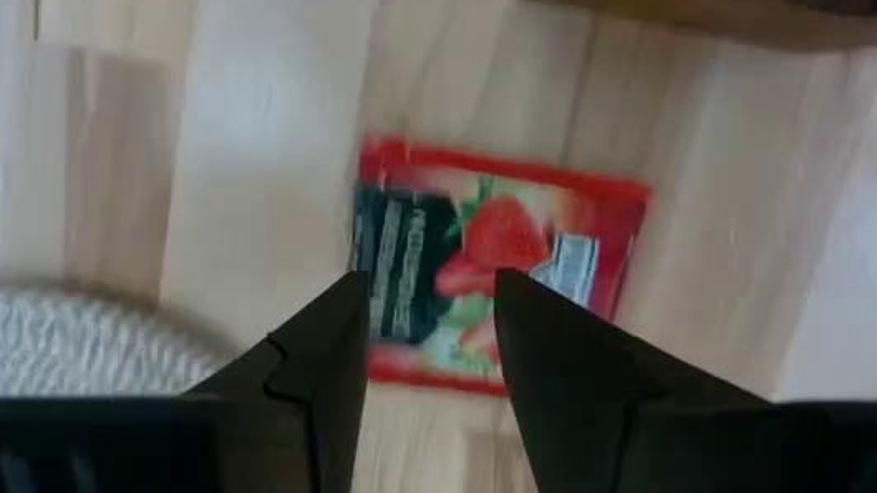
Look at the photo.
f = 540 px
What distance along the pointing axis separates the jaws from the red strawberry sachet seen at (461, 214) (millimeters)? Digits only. 32
